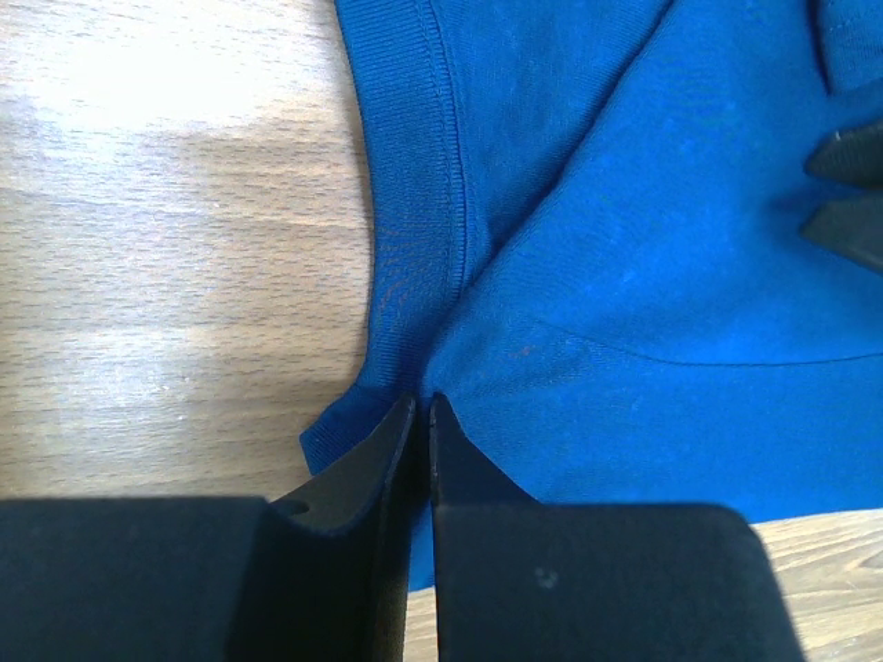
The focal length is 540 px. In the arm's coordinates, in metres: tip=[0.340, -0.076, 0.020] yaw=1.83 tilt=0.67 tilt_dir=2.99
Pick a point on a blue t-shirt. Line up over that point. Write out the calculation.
Blue t-shirt: pixel (599, 276)
Where the gripper would land: (417, 398)
Error right in the image ~ 0.051 m
Error up in the image ~ 0.033 m
Image right, in the arm's axes = (cos(yaw), sin(yaw)) = (cos(1.83), sin(1.83)) = (-0.256, 0.967)
Image up, in the arm's axes = (-sin(yaw), cos(yaw)) = (-0.967, -0.256)
Move = error right * image right + error up * image up = 0.051 * (-0.256, 0.967) + 0.033 * (-0.967, -0.256) = (-0.045, 0.041) m
New position = tip + move = (0.340, -0.076) + (-0.045, 0.041) = (0.295, -0.035) m
Distance to move = sqrt((-0.045)**2 + 0.041**2) = 0.061 m
Lined up already (within 0.02 m)? 0.061 >= 0.02, so no
